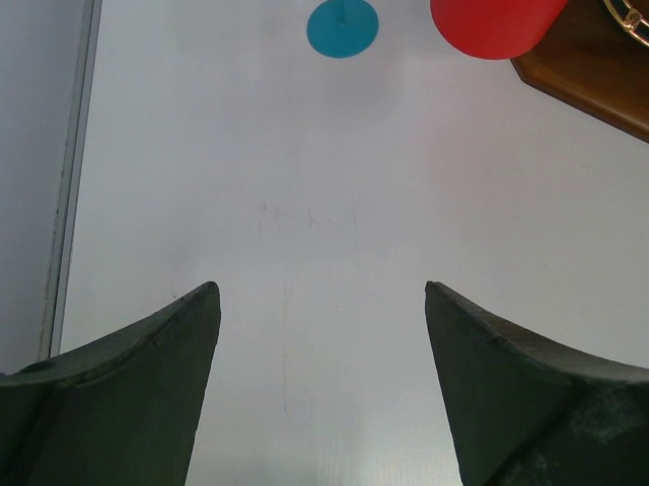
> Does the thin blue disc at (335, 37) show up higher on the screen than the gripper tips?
Yes.
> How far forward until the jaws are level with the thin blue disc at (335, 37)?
Estimated 34.4 cm.
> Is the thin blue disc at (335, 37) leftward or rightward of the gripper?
Right for the thin blue disc at (335, 37).
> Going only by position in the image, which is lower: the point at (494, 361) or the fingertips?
In the image, the point at (494, 361) appears lower than the fingertips.
